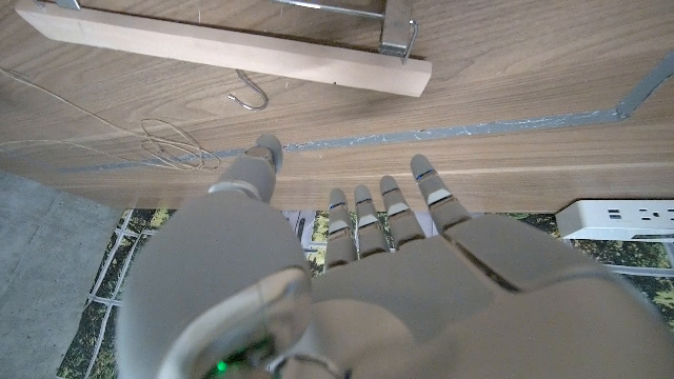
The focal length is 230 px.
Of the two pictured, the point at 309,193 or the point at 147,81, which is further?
the point at 309,193

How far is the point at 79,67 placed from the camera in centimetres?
26.9

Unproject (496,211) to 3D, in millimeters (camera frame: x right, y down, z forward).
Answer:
(335, 29, 476)

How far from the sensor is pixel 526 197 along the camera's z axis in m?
0.408

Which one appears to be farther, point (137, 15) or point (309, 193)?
point (309, 193)

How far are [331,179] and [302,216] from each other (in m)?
0.206

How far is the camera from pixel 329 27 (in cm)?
19.4

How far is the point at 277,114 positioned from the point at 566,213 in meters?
0.516

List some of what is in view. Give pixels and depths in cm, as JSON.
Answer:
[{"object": "small hook", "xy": [259, 100], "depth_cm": 27.9}]

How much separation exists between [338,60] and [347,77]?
0.056ft

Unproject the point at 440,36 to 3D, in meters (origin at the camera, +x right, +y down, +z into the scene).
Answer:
(0.088, -0.118, 0.190)

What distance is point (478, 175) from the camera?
0.365m

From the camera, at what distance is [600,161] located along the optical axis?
0.984ft

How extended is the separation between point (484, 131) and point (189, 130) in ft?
1.325

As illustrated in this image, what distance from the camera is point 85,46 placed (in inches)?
9.54

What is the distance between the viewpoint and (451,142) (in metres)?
0.305

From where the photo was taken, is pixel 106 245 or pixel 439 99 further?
pixel 106 245

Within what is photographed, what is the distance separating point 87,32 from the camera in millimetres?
213
